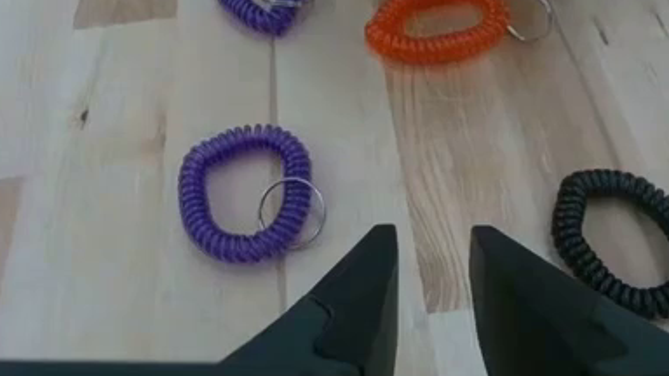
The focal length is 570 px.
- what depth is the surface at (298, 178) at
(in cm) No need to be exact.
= 20
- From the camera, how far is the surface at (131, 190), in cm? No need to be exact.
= 21
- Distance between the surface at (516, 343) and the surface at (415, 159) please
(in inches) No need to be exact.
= 5
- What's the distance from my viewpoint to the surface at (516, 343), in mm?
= 79
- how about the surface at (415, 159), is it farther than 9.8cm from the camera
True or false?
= True
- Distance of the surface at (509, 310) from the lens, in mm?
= 81
